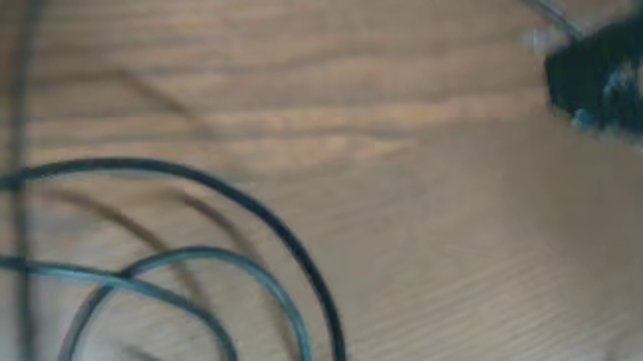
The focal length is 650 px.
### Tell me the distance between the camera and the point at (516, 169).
39.5 centimeters

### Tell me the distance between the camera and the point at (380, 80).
35.2 centimeters

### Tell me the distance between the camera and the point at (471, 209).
37.2 centimeters

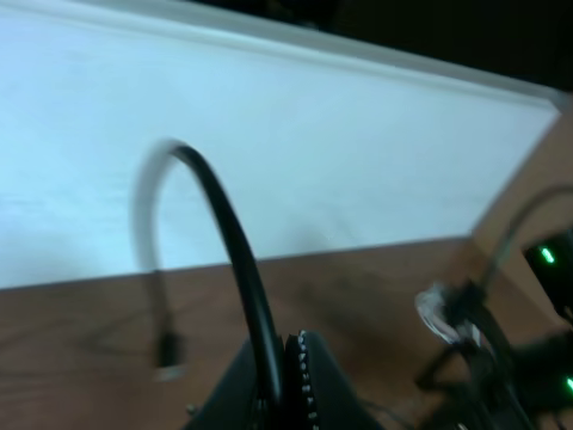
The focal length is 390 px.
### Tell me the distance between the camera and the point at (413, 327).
70.0 centimeters

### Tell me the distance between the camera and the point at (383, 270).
80.3 centimeters

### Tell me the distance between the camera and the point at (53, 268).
52.1 centimeters

